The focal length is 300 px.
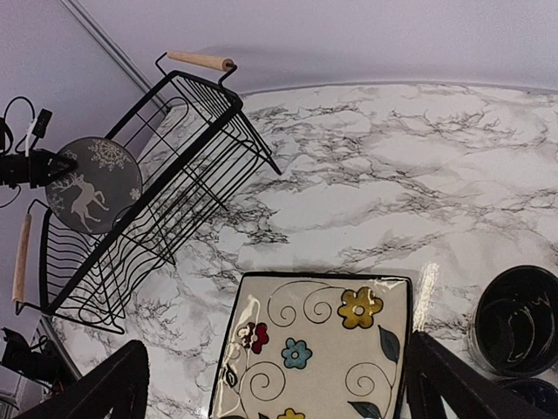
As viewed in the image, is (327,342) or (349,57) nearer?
(327,342)

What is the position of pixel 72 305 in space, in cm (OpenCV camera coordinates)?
(-46.7, 23.0, 57.5)

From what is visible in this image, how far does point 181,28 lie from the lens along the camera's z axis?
1.852 ft

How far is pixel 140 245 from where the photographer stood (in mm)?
535

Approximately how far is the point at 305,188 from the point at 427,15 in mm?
331

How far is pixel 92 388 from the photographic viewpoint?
61 mm

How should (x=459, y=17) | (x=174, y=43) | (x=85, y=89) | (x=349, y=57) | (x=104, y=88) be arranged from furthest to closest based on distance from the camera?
(x=104, y=88) → (x=85, y=89) → (x=174, y=43) → (x=349, y=57) → (x=459, y=17)

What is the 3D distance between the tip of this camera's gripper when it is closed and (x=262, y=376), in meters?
0.254

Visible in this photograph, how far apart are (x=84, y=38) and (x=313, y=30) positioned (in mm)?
631

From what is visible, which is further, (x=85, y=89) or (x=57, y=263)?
(x=85, y=89)

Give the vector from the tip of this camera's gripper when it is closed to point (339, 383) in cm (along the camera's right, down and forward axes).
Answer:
(6.9, 12.8, 17.2)

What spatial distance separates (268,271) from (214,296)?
0.299 ft

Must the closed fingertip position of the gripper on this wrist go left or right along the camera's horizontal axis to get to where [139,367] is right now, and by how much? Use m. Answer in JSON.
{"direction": "left", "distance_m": 0.047}

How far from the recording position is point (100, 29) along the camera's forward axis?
0.645 m

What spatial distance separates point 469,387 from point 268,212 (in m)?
0.395

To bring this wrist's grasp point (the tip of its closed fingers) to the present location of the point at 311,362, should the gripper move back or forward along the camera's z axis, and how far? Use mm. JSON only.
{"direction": "forward", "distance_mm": 198}

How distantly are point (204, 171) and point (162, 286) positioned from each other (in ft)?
0.763

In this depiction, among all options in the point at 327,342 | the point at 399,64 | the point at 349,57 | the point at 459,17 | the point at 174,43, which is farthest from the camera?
the point at 174,43

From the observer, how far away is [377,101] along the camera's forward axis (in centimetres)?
46.1

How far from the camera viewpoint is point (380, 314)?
0.284 m

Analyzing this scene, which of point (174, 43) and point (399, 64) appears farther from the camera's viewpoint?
point (174, 43)

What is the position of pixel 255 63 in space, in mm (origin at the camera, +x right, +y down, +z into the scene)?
(-35, -305, 589)

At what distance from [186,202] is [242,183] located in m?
0.122

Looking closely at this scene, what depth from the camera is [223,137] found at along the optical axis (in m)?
0.606

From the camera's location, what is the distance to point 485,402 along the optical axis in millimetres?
48

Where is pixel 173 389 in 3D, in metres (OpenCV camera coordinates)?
(-0.137, 0.257, 0.355)

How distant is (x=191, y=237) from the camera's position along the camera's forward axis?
0.495 meters
